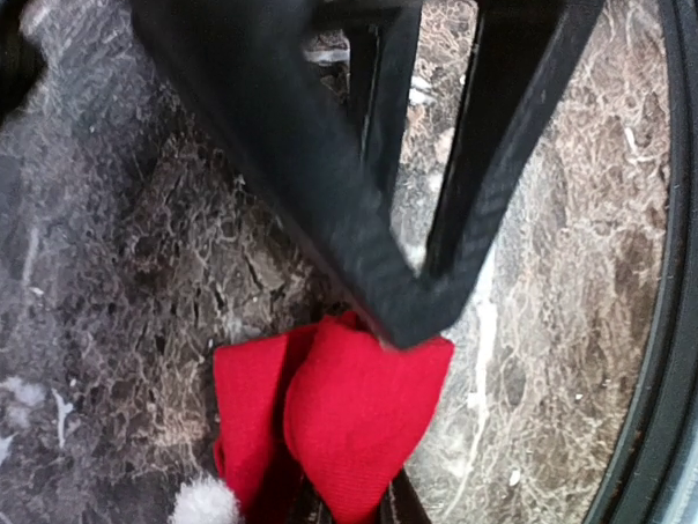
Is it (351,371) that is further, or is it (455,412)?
(455,412)

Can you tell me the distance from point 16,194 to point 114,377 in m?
0.066

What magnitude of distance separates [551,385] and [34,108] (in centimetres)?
19.1

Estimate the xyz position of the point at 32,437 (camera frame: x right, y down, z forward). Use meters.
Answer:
(-0.097, 0.054, 0.086)

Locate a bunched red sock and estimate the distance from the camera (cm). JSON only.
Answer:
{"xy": [356, 415], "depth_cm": 7.5}

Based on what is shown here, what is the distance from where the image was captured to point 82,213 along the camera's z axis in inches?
3.77

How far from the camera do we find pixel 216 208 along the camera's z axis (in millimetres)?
102

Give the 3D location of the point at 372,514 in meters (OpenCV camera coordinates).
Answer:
(0.005, 0.051, 0.069)

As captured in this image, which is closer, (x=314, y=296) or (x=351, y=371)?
(x=351, y=371)

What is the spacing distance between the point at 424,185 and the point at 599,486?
126mm

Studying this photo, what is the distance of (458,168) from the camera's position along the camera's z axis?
0.206 feet

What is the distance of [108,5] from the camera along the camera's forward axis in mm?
102

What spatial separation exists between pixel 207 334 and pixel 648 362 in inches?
6.03

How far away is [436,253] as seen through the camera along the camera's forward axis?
7.0 centimetres

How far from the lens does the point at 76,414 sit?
0.090m

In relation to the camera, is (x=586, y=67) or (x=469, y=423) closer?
(x=469, y=423)

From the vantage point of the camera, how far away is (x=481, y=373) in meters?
0.108

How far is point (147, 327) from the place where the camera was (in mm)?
96
